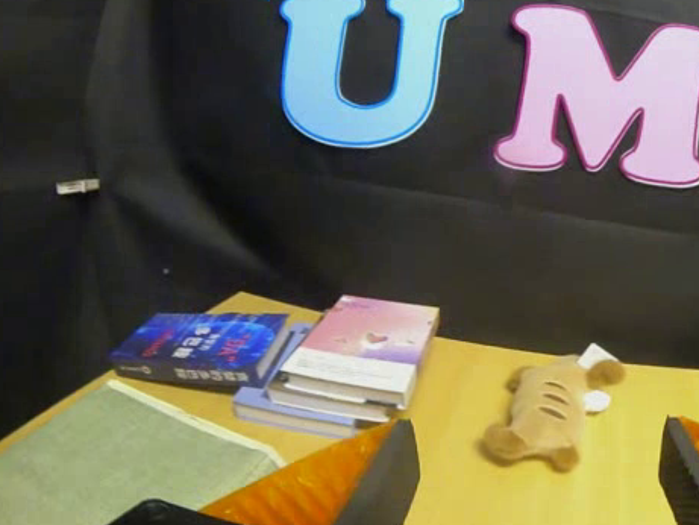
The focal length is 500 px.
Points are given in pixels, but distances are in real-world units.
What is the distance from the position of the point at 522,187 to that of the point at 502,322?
0.962 ft

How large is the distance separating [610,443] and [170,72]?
3.982 feet

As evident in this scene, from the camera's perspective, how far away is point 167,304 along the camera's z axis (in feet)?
4.039

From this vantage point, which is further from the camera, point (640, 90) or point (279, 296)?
point (279, 296)

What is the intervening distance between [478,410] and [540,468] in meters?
0.144

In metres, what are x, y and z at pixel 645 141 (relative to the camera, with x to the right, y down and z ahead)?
(0.471, -0.230, 0.683)

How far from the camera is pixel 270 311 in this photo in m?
1.041

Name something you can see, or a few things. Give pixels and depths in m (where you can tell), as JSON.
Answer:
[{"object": "tan plush toy", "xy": [537, 413], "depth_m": 0.544}, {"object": "blue book", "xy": [200, 348], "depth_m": 0.723}, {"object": "flat greenish mat", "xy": [97, 465]}]

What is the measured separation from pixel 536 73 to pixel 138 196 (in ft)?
3.064

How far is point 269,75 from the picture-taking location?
0.950 meters

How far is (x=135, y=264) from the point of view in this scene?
117.3 centimetres

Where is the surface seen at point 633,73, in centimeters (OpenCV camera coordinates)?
(43.8, -35.9, 65.5)

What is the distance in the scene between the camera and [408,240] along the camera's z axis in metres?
0.918

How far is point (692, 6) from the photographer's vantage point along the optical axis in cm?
57.0

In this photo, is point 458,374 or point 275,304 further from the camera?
point 275,304

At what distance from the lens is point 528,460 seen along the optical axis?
0.537 m

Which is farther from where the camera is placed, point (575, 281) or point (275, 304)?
point (275, 304)

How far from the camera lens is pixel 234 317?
821 millimetres
